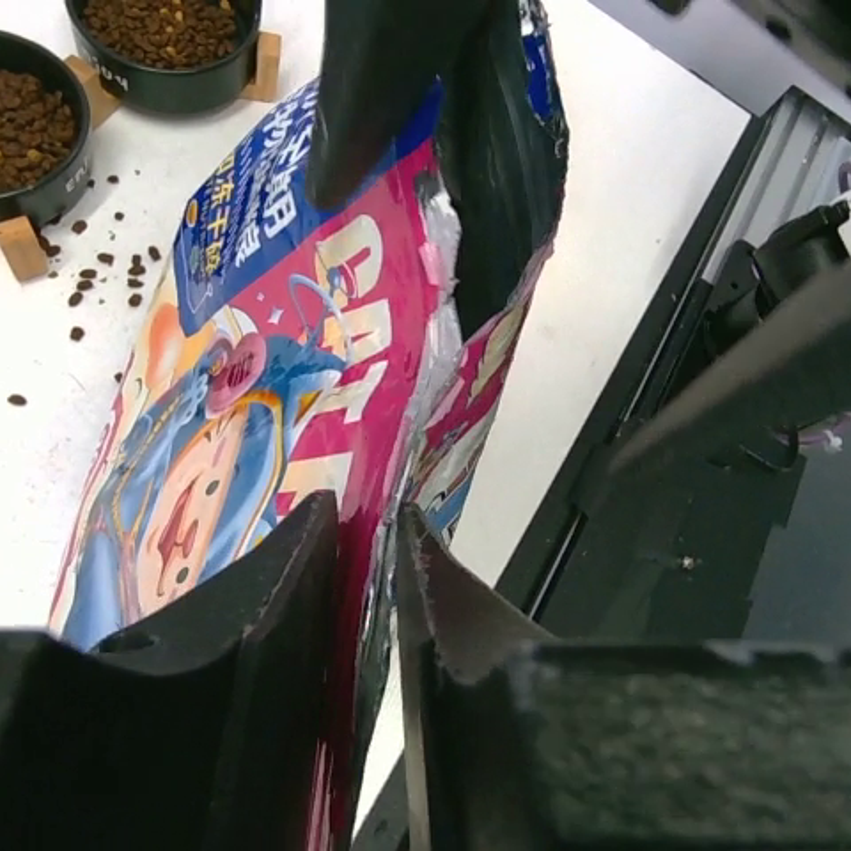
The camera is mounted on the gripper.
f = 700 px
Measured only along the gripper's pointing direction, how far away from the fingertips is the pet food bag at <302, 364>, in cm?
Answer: Approximately 6.1 cm.
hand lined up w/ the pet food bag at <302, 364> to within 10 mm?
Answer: no
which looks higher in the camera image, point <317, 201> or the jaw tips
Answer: Point <317, 201>.
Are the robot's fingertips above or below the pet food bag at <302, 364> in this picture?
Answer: Below.
